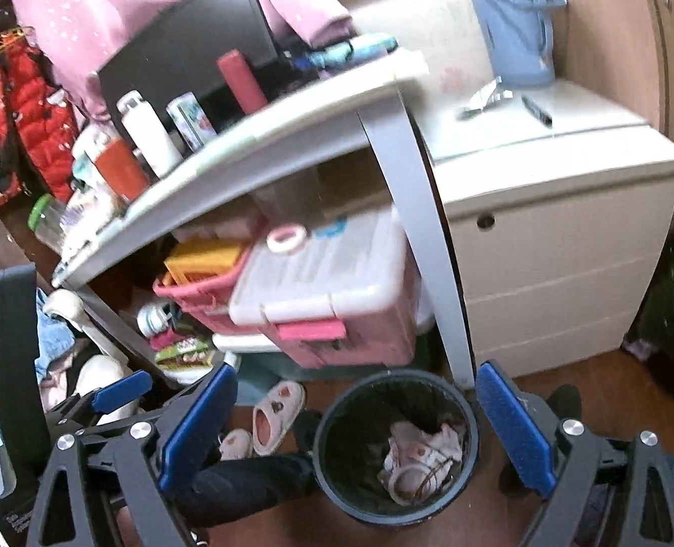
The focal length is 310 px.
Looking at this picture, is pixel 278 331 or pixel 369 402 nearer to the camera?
pixel 278 331

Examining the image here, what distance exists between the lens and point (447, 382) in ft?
1.504

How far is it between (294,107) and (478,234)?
268mm

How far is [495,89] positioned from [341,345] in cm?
54.2

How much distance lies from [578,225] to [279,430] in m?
0.883

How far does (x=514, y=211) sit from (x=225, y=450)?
963 mm

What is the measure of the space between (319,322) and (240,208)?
30.5 cm

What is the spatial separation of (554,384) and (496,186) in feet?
1.965

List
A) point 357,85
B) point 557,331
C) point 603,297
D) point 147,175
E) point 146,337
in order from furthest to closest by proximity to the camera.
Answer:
1. point 146,337
2. point 147,175
3. point 557,331
4. point 603,297
5. point 357,85

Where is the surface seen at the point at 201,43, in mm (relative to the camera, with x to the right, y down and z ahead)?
(-331, -542, 529)

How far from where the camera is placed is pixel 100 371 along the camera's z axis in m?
0.604

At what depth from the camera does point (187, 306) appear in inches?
23.33

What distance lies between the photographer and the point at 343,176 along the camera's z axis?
54.3cm

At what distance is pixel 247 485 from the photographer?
0.416 metres

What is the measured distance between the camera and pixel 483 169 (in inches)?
13.28

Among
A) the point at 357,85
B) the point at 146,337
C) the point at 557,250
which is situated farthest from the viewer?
the point at 146,337

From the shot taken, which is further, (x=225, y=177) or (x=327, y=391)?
(x=327, y=391)

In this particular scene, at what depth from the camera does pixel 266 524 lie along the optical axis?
0.635 m

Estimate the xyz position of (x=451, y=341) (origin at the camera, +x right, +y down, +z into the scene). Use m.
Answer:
(0.222, 0.132, 0.565)

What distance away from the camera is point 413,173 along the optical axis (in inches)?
13.53

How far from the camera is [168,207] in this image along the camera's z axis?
413mm

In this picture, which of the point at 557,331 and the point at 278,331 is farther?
the point at 557,331

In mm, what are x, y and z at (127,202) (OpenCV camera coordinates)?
(-453, -154, 541)
